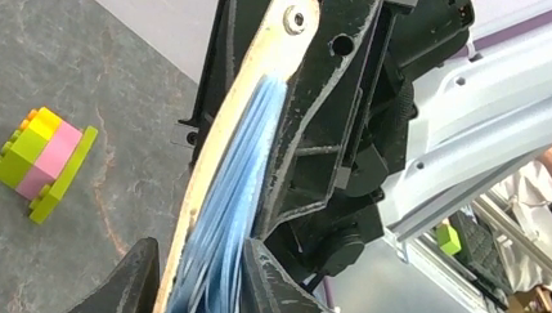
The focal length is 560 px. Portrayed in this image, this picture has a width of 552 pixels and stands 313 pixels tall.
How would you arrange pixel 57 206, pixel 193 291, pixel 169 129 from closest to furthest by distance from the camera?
pixel 193 291, pixel 57 206, pixel 169 129

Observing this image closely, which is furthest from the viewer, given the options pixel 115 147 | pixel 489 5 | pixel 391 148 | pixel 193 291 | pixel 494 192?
pixel 494 192

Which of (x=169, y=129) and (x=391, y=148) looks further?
(x=169, y=129)

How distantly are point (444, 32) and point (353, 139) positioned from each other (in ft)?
0.348

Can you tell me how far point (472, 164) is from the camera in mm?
446

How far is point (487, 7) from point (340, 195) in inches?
15.47

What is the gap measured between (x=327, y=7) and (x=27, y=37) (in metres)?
0.407

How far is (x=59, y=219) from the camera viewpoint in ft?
1.318

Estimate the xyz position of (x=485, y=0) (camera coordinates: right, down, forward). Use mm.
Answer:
(242, -182, 693)

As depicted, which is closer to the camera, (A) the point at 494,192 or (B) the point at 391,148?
(B) the point at 391,148

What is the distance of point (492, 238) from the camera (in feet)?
3.830

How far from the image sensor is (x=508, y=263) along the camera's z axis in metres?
1.320

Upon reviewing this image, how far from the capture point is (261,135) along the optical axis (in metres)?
0.132

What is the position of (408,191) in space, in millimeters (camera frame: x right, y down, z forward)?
(99, 27, 440)

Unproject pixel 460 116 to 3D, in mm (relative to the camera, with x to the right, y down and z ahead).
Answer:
(121, -26, 389)

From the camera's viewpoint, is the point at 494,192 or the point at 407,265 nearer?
the point at 407,265

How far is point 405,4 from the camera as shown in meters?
0.236

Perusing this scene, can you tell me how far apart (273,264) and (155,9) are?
634 millimetres

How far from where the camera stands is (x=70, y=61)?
544 millimetres

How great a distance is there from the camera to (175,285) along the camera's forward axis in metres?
0.115

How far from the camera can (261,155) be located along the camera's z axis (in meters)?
0.131

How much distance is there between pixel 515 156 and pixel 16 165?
376 millimetres

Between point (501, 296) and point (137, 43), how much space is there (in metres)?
0.755
